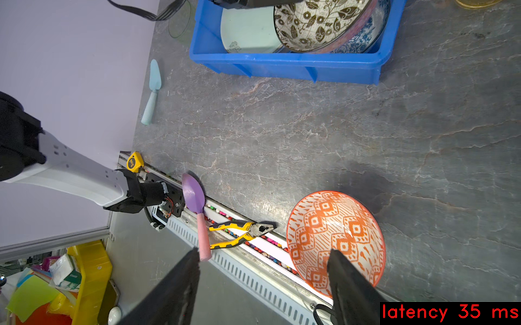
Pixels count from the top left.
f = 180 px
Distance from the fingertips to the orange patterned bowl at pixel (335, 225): 21.0 centimetres.
